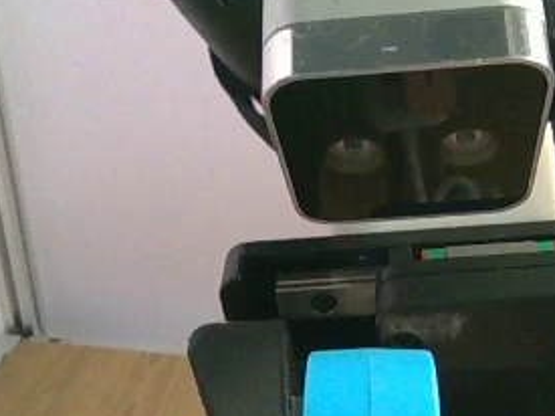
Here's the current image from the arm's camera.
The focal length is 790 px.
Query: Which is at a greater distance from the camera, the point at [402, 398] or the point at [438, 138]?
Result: point at [438, 138]
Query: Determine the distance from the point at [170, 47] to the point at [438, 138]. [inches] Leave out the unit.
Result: 23.5
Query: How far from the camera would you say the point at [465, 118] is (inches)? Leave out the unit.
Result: 4.9
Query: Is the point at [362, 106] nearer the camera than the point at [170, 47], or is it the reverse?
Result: point at [362, 106]
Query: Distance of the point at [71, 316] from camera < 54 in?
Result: yes
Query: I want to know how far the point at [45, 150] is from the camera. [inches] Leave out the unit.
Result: 30.2
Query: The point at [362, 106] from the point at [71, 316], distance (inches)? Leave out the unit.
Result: 29.8
